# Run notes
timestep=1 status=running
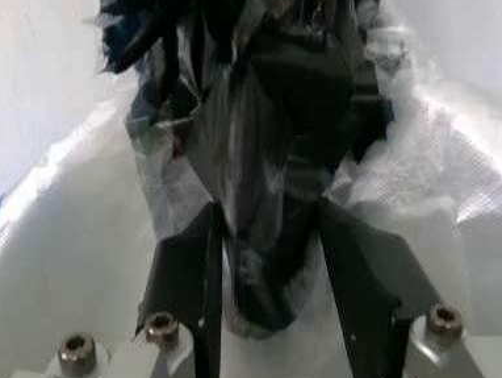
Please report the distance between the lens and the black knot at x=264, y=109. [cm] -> 11.7
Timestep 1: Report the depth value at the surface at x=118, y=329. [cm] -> 15.6
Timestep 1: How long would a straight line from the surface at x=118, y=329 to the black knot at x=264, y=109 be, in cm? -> 8.6
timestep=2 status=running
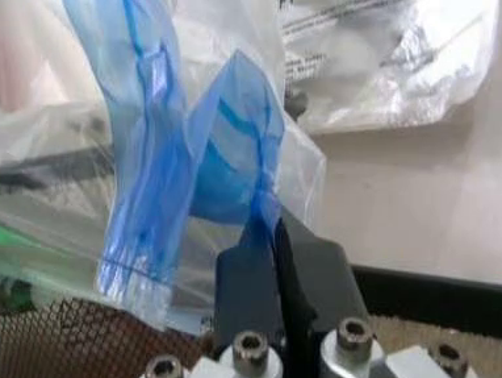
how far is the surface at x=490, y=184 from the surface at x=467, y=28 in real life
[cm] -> 14.9
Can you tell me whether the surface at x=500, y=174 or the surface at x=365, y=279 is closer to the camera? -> surface at x=500, y=174
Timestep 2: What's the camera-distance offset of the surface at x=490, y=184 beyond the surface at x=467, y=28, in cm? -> 8.4
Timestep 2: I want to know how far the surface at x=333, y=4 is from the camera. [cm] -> 48.0
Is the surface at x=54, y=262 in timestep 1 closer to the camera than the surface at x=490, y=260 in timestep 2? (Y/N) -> Y.
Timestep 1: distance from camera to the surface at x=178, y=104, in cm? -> 13.4
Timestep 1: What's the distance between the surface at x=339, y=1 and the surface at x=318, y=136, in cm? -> 3.1
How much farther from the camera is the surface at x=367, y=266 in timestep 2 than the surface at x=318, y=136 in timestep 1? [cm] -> 44.7
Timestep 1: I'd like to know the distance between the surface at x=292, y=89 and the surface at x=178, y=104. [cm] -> 3.8
